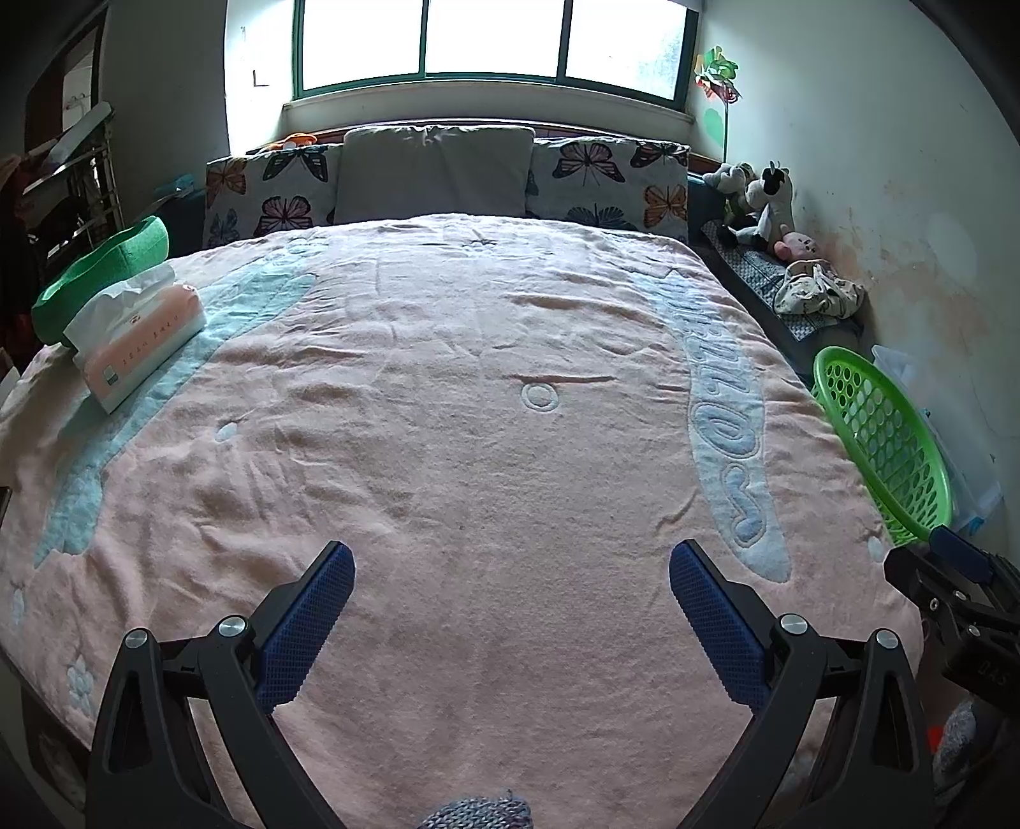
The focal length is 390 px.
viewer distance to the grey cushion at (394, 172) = 36.8 inches
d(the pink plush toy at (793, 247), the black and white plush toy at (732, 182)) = 14.1 inches
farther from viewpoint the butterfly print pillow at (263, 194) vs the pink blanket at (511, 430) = the butterfly print pillow
